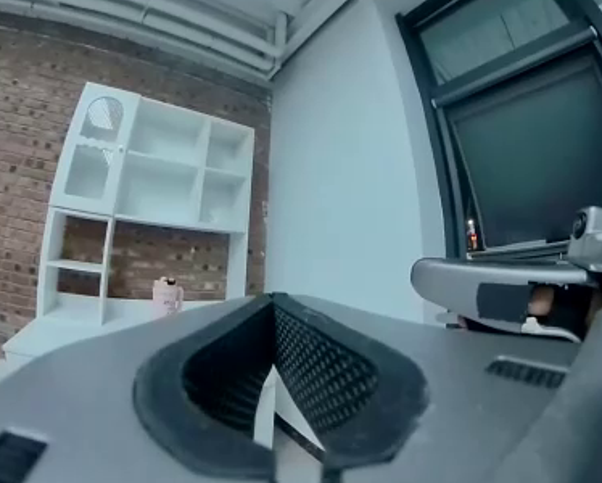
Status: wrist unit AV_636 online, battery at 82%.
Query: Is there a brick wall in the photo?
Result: Yes, there is a brick wall on the left.
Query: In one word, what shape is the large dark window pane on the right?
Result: Rectangular
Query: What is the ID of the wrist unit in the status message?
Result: It is AV_636.
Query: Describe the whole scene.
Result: The photo looks up into a room with a brick wall, a plain pale wall and pipes along the ceiling. A white cabinet with open compartments stands on the left with a pink cup on it, and a dark-framed window is on the right. Grey and black gripper parts fill the bottom of the view.
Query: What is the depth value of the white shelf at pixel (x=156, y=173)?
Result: 1.203m, roughly.
